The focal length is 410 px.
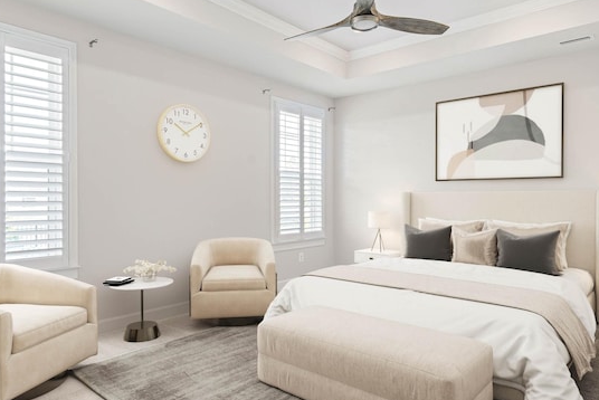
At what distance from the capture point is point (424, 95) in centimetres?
532

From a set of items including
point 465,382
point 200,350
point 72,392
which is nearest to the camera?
point 465,382

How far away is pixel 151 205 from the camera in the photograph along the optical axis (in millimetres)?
4170

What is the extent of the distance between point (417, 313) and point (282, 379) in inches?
37.6

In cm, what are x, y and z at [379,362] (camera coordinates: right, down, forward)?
(41, 83, 210)

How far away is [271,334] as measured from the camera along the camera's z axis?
261 cm

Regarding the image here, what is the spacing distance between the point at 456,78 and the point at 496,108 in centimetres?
65

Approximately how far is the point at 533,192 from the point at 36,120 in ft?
15.6

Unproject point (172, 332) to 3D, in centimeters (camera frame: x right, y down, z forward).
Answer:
(-116, 122, 382)

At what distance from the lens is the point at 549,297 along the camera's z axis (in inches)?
105

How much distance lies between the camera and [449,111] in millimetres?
5085

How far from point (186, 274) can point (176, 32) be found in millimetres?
2418

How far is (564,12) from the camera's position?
12.1 feet

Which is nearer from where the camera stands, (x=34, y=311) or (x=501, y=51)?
(x=34, y=311)

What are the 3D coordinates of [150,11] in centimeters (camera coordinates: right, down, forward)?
(-122, -154, 347)

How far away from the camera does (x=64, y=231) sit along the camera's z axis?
11.7 ft

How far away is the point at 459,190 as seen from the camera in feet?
16.5

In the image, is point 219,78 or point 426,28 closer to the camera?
point 426,28

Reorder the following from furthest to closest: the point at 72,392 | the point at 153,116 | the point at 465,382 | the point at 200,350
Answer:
the point at 153,116, the point at 200,350, the point at 72,392, the point at 465,382

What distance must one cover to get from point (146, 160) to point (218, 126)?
3.12 feet

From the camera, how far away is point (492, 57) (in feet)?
14.5

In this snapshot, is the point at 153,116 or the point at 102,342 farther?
the point at 153,116

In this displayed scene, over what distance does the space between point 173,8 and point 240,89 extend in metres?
1.53
